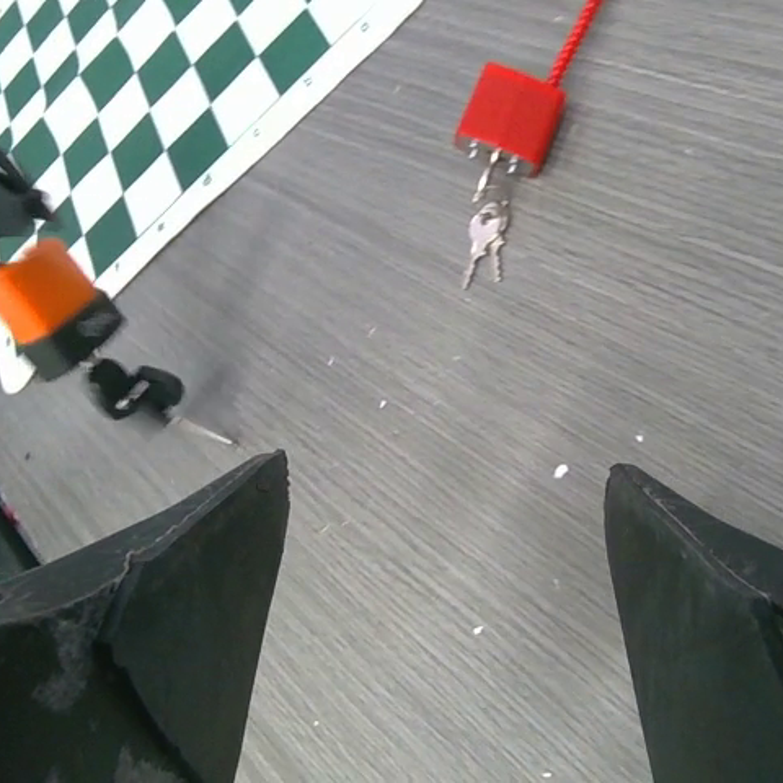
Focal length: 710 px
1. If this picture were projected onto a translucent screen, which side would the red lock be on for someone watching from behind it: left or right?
left
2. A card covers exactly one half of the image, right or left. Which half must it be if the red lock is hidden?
right
